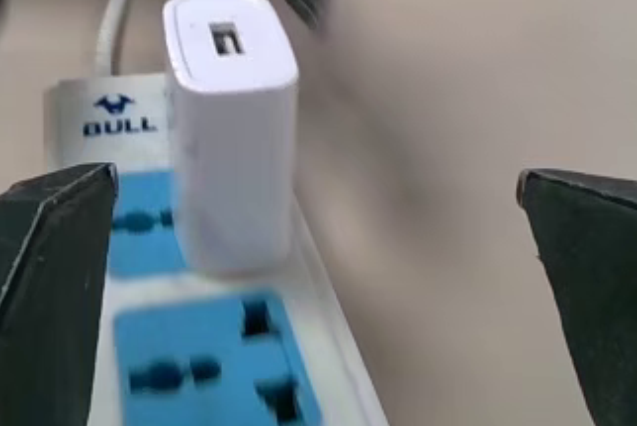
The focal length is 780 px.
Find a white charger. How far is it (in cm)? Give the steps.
Location: (232, 60)
Endpoints: (172, 136), (292, 130)
Size in pixels = √((292 - 172)² + (136 - 130)²) = 120 px
Physical size ≈ 2.6 cm
Depth = focal length × physical size / size in pixels = 780 × 2.6 / 120 = 16.9 cm
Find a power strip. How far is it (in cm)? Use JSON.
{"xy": [232, 385], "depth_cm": 16.0}
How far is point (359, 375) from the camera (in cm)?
16.5
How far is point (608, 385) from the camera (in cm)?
8.2
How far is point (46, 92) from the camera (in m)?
0.265
